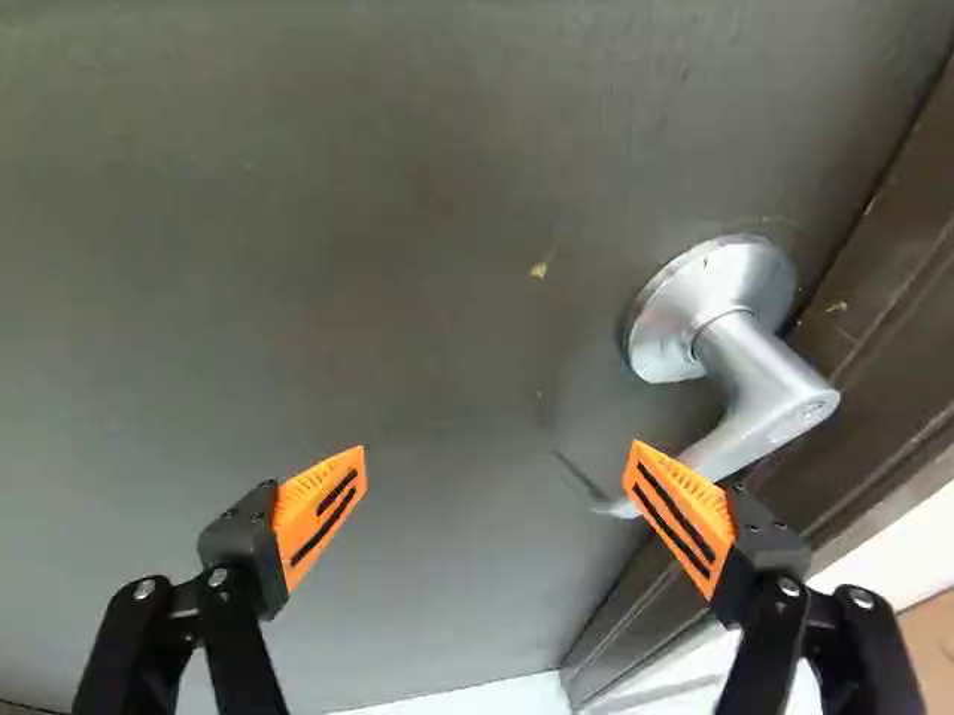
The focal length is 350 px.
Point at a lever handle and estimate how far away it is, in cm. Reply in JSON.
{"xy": [774, 401], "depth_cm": 13.4}
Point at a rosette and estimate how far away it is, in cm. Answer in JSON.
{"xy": [714, 283], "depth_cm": 16.3}
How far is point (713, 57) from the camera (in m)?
0.116
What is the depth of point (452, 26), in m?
0.103
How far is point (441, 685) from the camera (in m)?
0.715
